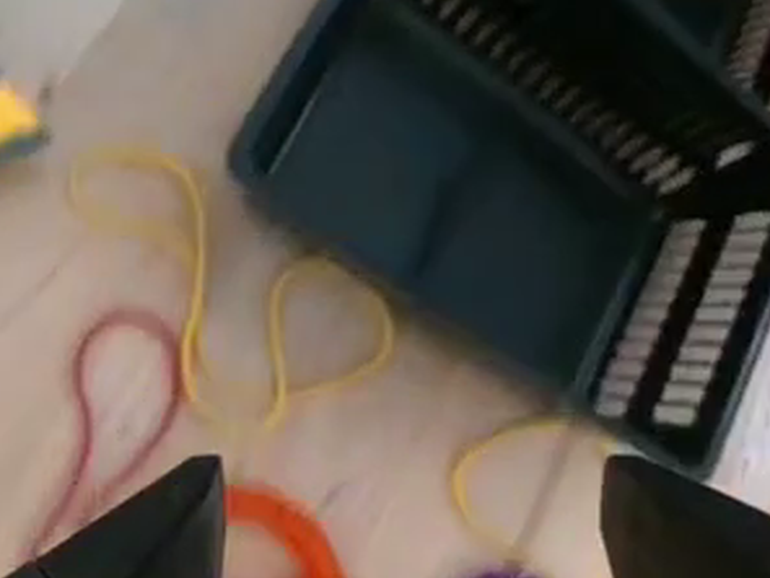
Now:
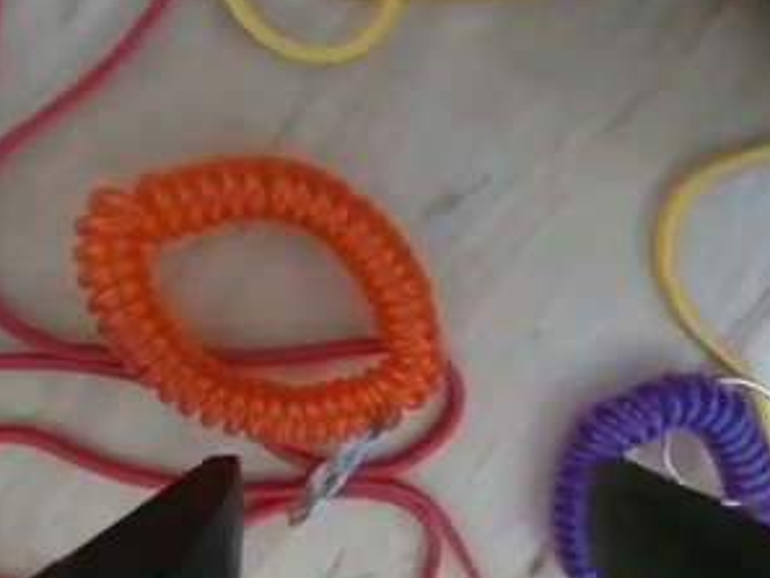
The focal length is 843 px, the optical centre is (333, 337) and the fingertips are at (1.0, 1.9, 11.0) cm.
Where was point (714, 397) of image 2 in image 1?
out of view
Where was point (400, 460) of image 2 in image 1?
out of view
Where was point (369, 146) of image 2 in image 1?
[285, 473]
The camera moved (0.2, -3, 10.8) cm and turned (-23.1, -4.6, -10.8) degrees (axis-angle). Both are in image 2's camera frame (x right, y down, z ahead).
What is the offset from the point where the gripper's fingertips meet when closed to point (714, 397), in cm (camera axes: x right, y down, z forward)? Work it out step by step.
In image 1: out of view, so can't triangulate
Depth by eye ≈ 15.2 cm
Right of the camera = (x − centre x) × depth ÷ focal length = (714 − 333) × 15.2 ÷ 843 = 6.9 cm
Down from the camera = (y − centre y) × depth ÷ focal length = (397 − 337) × 15.2 ÷ 843 = 1.1 cm
Offset = (right, down, depth) − fingertips = (6.9, 1.1, 15.2) − (1.0, 1.9, 11.0) = (5.9, -0.8, 4.2) cm
If I closed now, would that point be between the fingertips? no
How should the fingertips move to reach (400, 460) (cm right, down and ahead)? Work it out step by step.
In image 1: out of view, so can't triangulate
Depth by eye ≈ 14.6 cm
Right of the camera = (x − centre x) × depth ÷ focal length = (400 − 333) × 14.6 ÷ 843 = 1.2 cm
Down from the camera = (y − centre y) × depth ÷ focal length = (460 − 337) × 14.6 ÷ 843 = 2.1 cm
Offset = (right, down, depth) − fingertips = (1.2, 2.1, 14.6) − (1.0, 1.9, 11.0) = (0.2, 0.2, 3.6) cm
If I closed now, would that point be between the fingertips? no
